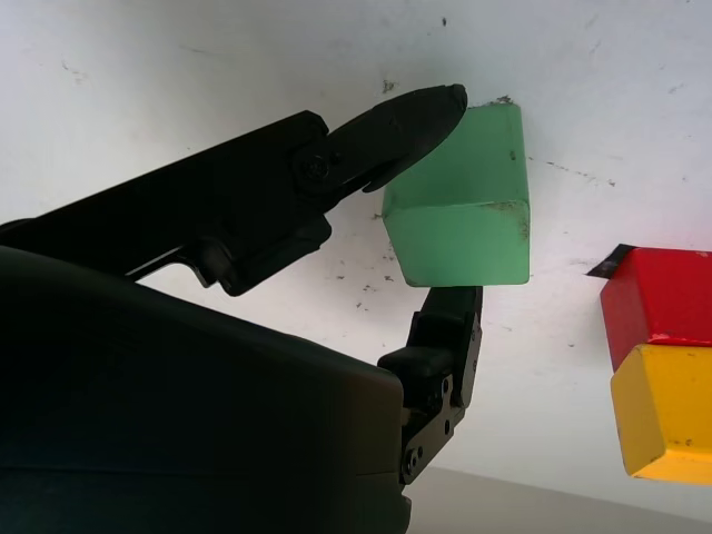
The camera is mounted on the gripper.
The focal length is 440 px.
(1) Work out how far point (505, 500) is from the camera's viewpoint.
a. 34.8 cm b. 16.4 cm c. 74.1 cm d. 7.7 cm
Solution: c.
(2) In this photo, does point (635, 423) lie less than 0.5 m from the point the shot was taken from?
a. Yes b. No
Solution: a.
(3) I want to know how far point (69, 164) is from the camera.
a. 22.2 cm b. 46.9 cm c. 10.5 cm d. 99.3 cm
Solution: a.
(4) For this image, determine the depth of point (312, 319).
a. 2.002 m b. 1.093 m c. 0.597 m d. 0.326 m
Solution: d.
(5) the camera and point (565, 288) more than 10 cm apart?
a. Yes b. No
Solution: a.
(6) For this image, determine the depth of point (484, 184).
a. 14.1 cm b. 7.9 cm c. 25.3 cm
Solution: a.
